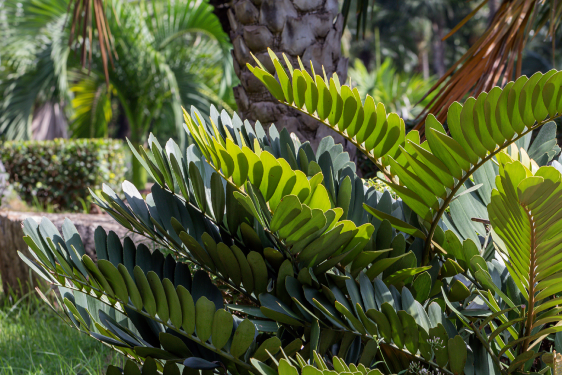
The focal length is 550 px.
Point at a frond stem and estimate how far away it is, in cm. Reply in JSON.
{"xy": [531, 282], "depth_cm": 119.3}
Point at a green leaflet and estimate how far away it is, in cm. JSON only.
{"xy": [145, 291], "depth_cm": 128.2}
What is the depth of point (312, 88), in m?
1.34
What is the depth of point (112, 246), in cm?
149.1
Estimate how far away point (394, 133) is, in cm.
137.9
